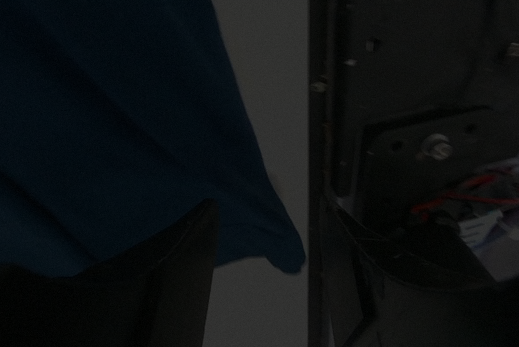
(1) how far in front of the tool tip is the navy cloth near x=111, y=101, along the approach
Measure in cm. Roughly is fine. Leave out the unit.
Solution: 2
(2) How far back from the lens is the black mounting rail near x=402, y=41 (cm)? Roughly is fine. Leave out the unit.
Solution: 14
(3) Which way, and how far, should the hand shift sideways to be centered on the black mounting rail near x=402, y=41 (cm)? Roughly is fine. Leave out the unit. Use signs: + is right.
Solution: +6
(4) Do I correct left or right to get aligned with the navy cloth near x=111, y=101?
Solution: left
